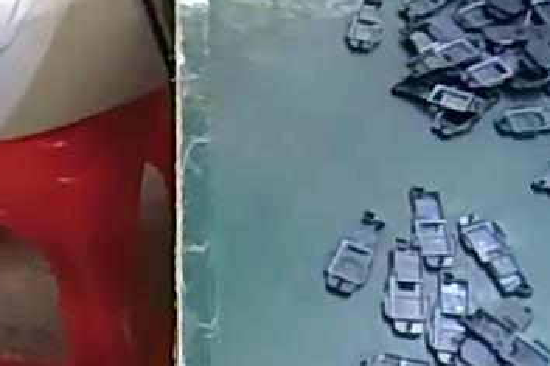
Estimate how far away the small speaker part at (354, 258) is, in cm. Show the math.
Opposite edges: (373, 211), (337, 295)
True size: about 3.5 cm
Size in pixels = sqrt((373 - 337)^2 + (295 - 211)^2) = 91 px
Focal length: about 960 px
Depth = focal length * true size / size in pixels = 960 * 3.5 / 91 = 36.9 cm
